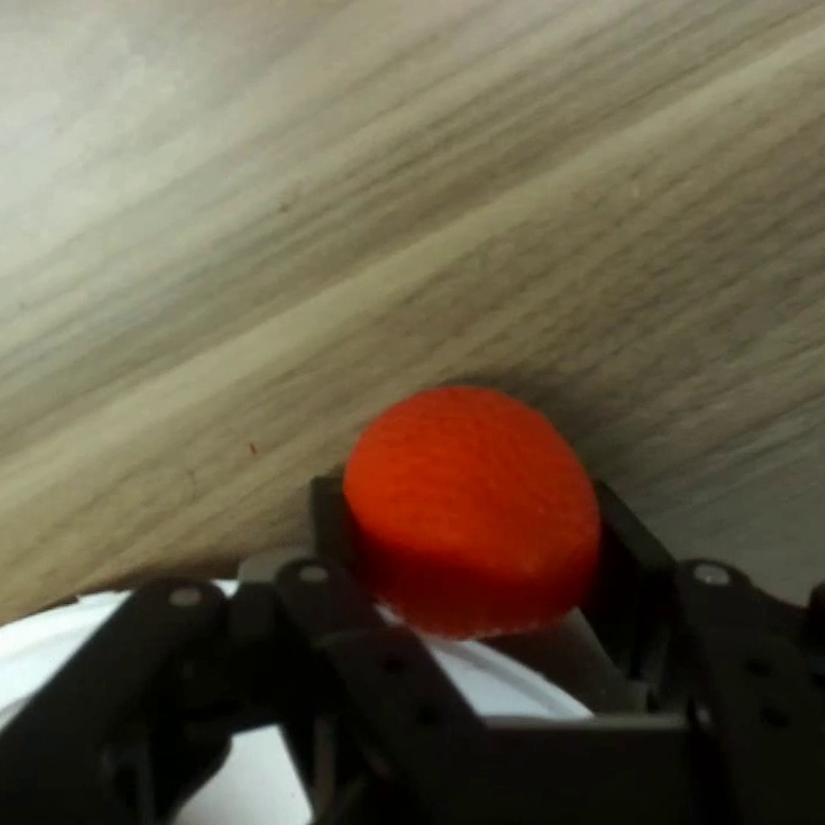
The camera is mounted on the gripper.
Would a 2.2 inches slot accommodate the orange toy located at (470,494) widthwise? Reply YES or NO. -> YES
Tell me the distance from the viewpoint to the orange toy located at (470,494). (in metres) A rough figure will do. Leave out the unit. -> 0.14
